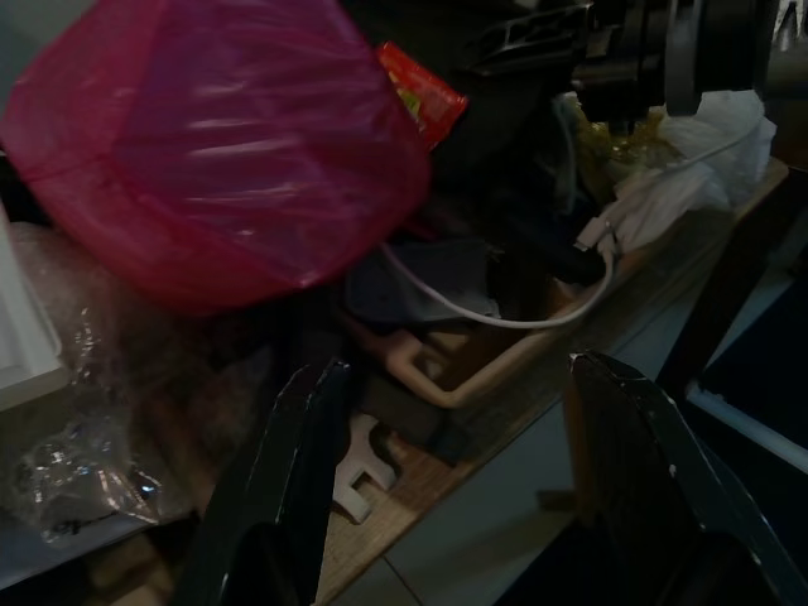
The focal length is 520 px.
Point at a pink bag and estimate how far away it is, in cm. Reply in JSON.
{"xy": [215, 139], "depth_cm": 17.9}
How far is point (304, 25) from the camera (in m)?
0.193
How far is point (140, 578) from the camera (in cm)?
21.0
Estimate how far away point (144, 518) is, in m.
0.208
